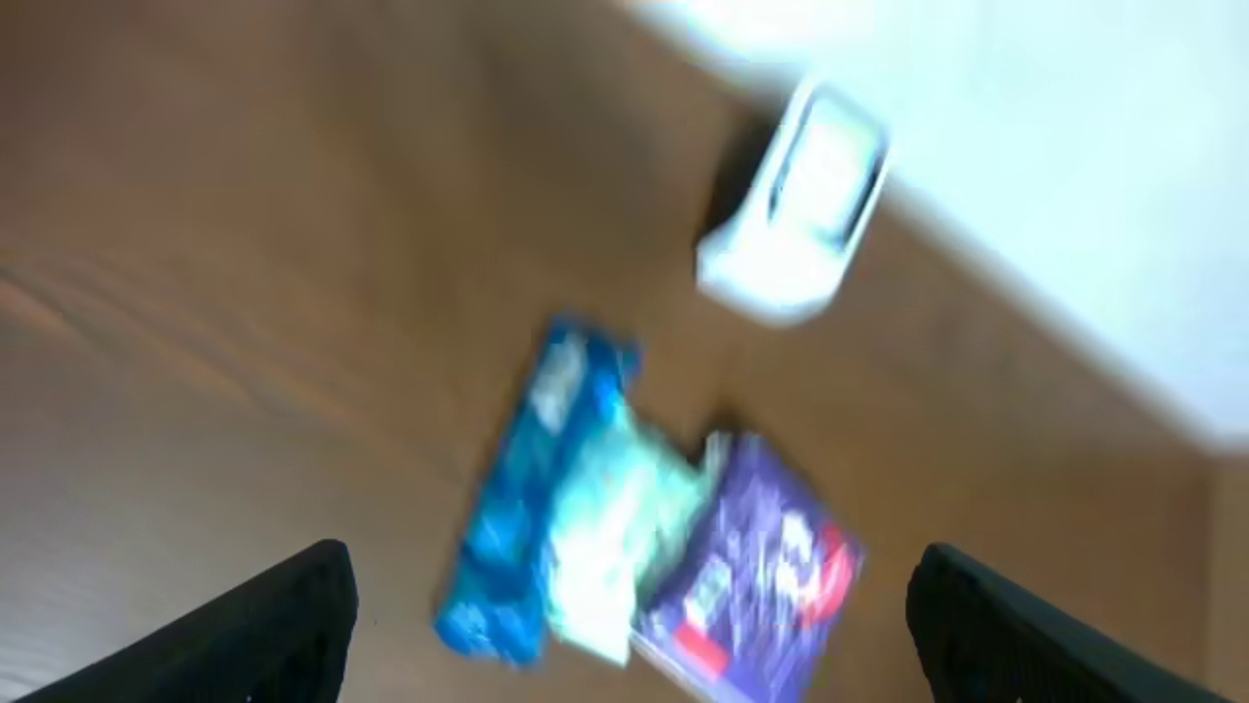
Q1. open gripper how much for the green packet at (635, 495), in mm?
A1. 81 mm

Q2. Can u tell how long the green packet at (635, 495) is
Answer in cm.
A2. 12.7 cm

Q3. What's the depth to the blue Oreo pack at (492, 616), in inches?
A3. 13.1 in

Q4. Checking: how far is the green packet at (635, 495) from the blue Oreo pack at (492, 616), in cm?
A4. 10.0 cm

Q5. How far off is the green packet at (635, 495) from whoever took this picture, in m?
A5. 0.366 m

